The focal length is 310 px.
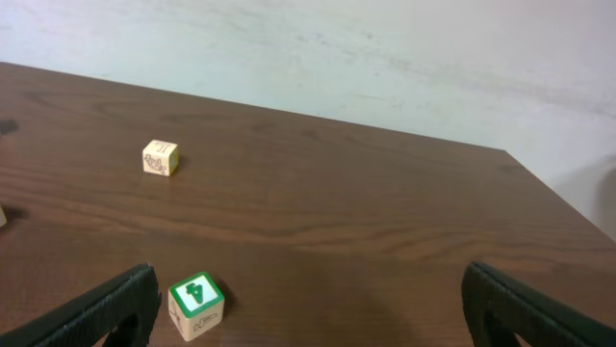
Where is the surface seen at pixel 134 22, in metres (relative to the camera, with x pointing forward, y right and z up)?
(0.534, -0.295, 0.258)

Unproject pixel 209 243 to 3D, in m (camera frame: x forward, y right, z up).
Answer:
(0.301, -0.093, -0.069)

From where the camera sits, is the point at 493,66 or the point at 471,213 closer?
the point at 471,213

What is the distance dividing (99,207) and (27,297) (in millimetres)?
99

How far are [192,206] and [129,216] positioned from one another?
6.0 cm

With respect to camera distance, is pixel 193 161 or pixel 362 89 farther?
pixel 362 89

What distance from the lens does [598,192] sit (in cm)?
77.4

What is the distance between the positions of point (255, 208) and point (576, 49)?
67.8 centimetres

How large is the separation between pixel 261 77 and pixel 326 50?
0.432 ft

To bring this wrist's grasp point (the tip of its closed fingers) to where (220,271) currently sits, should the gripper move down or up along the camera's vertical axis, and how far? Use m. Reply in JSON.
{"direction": "down", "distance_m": 0.054}

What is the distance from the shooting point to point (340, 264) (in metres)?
0.32

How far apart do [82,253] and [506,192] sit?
59.4cm

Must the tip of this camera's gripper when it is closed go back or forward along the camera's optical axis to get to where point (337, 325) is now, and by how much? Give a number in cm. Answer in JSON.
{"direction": "forward", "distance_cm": 16.4}

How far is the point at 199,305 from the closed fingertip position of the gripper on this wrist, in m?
0.15

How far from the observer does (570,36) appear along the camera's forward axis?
0.58 metres

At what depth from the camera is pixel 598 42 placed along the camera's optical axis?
58.6 centimetres

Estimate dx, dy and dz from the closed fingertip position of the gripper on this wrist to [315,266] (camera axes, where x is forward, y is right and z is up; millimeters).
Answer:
(211, 10, -57)

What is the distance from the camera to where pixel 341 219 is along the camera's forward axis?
37.3cm

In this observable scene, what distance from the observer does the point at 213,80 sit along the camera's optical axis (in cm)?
59.0

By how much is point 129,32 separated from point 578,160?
989 mm

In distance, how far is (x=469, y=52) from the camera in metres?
0.58

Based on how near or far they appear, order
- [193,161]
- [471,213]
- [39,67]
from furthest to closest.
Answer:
[39,67], [471,213], [193,161]

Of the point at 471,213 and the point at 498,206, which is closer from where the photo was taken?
the point at 471,213

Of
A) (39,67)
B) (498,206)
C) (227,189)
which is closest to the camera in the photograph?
(227,189)

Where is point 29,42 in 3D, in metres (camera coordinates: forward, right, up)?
(0.539, -0.480, 0.225)

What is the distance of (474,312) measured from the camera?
0.09 metres

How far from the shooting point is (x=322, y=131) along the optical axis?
22.24 inches
